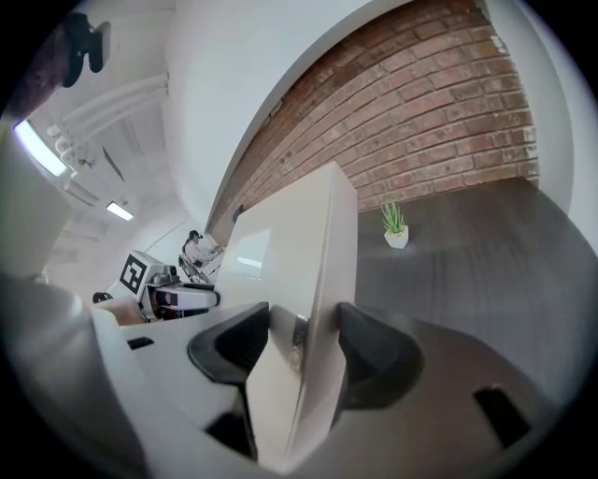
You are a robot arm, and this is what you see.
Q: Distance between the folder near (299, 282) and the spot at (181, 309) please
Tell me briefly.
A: Around 19.3 cm.
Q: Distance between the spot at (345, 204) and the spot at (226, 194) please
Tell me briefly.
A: Around 174.3 cm.
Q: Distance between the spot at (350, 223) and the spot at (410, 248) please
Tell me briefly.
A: Around 32.7 cm.
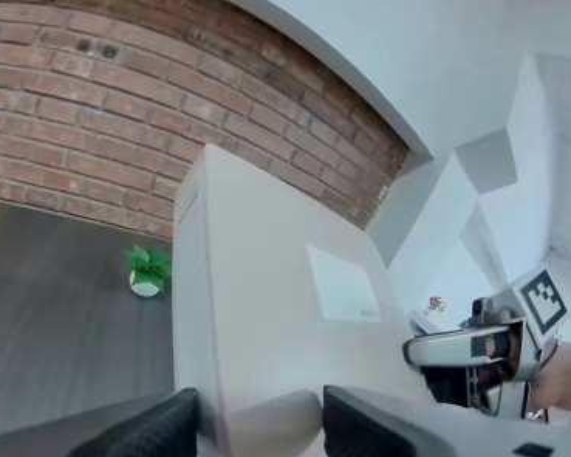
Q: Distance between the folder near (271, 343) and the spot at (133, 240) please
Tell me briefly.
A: Around 61.5 cm.
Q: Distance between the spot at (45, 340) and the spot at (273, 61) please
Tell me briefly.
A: Around 80.6 cm.
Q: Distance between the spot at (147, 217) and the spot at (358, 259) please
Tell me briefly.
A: Around 64.1 cm.
